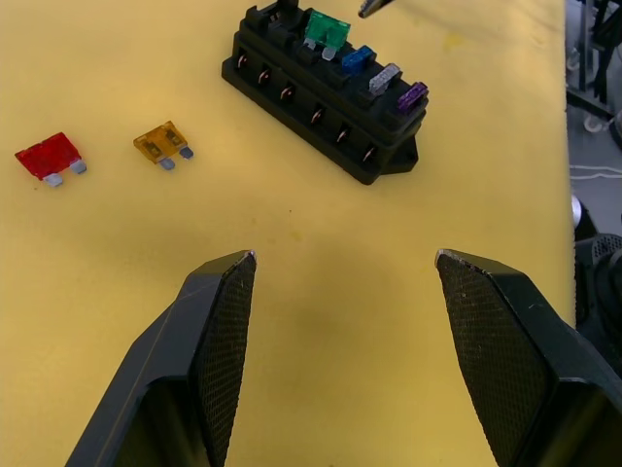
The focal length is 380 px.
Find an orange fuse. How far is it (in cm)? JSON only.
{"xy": [162, 143], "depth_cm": 16.4}
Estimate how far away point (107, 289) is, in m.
0.137
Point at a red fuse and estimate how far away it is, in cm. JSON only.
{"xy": [49, 158], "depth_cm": 14.7}
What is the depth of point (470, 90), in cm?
24.0
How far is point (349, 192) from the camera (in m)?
0.182
